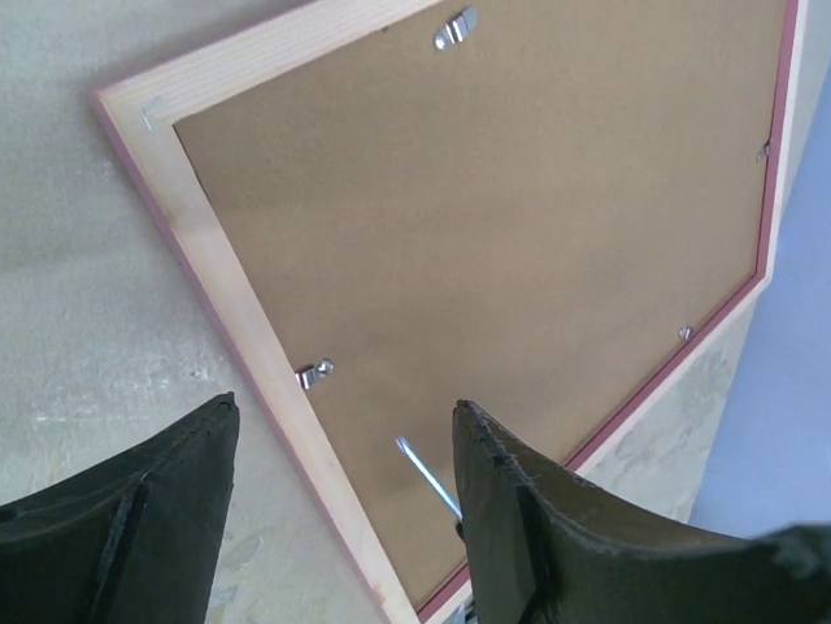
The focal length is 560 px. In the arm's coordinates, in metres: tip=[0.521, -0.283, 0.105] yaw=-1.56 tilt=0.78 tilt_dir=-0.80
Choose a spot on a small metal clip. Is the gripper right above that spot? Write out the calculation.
Small metal clip: at (457, 29)
Going straight down, the gripper lands at: (224, 320)
Error right in the picture ≈ 0.109 m
Error up in the picture ≈ 0.110 m
Picture right, in the arm's axes = (cos(yaw), sin(yaw)) = (cos(-1.56), sin(-1.56)) = (0.011, -1.000)
Picture up, in the arm's axes = (-sin(yaw), cos(yaw)) = (1.000, 0.011)
Move = error right · picture right + error up · picture up = 0.109 · (0.011, -1.000) + 0.110 · (1.000, 0.011) = (0.111, -0.108) m
New position = tip + move = (0.521, -0.283) + (0.111, -0.108) = (0.632, -0.391) m
Distance to move = √(0.111² + (-0.108)²) = 0.155 m
Lined up (within 0.02 m)? 0.155 ≥ 0.02, so no
